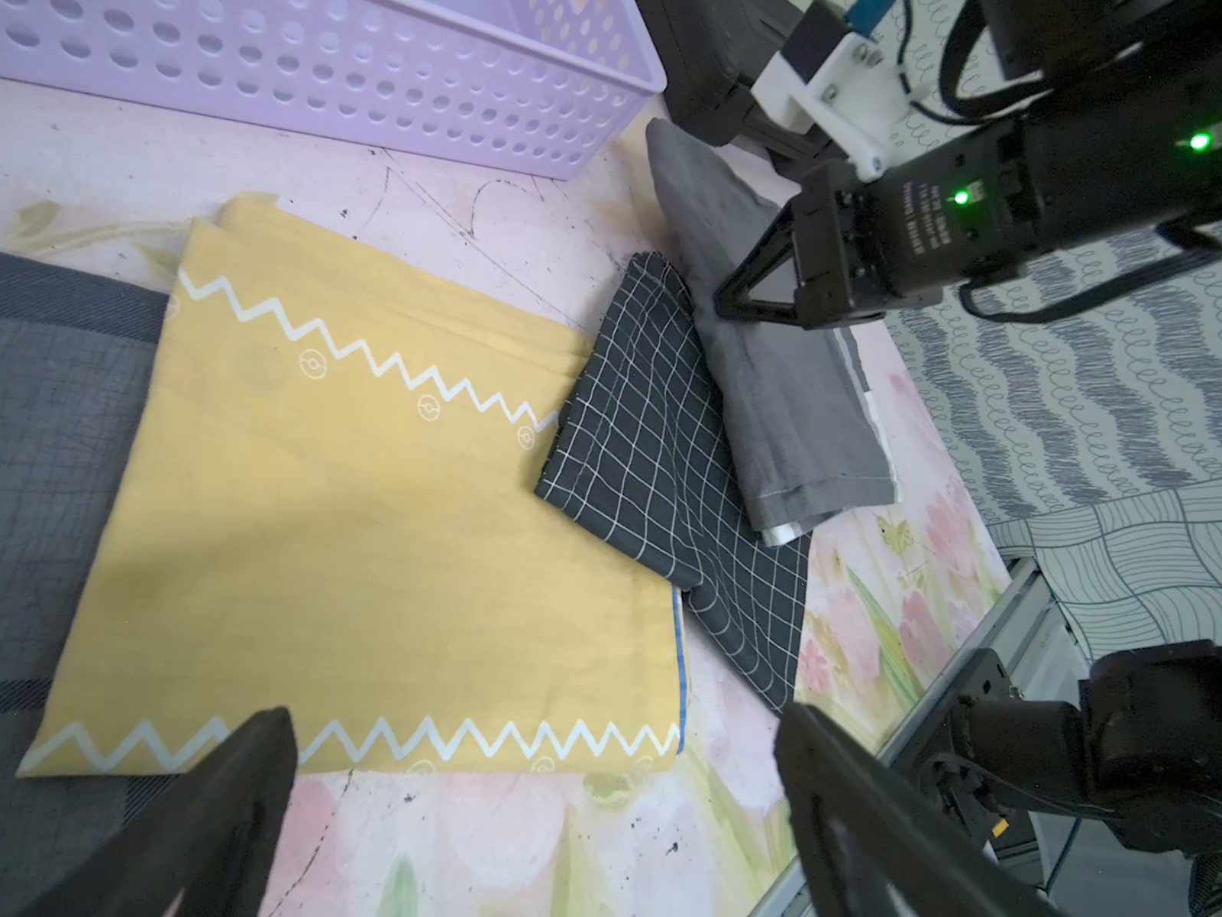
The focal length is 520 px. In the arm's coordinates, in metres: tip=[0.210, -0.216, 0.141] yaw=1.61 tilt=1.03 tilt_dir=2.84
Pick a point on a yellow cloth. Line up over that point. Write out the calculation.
Yellow cloth: at (366, 516)
Going straight down, the gripper lands at: (386, 734)
Offset right in the picture ~ -0.017 m
Offset up in the picture ~ 0.072 m
Picture right, in the arm's axes = (cos(yaw), sin(yaw)) = (cos(1.61), sin(1.61)) = (-0.039, 0.999)
Picture up, in the arm's axes = (-sin(yaw), cos(yaw)) = (-0.999, -0.039)
Move = offset right * picture right + offset up * picture up = -0.017 * (-0.039, 0.999) + 0.072 * (-0.999, -0.039) = (-0.071, -0.020) m
Goal = tip + move = (0.210, -0.216) + (-0.071, -0.020) = (0.139, -0.236) m
Distance to move = sqrt((-0.071)**2 + (-0.020)**2) = 0.074 m
Lined up already (within 0.02 m)? 0.074 >= 0.02, so no
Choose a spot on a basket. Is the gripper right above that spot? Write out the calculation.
Basket: at (287, 88)
Going straight down, the gripper lands at: (386, 734)
Offset right in the picture ~ -0.082 m
Offset up in the picture ~ 0.247 m
Picture right, in the arm's axes = (cos(yaw), sin(yaw)) = (cos(1.61), sin(1.61)) = (-0.039, 0.999)
Picture up, in the arm's axes = (-sin(yaw), cos(yaw)) = (-0.999, -0.039)
Move = offset right * picture right + offset up * picture up = -0.082 * (-0.039, 0.999) + 0.247 * (-0.999, -0.039) = (-0.244, -0.092) m
Goal = tip + move = (0.210, -0.216) + (-0.244, -0.092) = (-0.034, -0.308) m
Distance to move = sqrt((-0.244)**2 + (-0.092)**2) = 0.261 m
Lined up (within 0.02 m)? 0.261 >= 0.02, so no
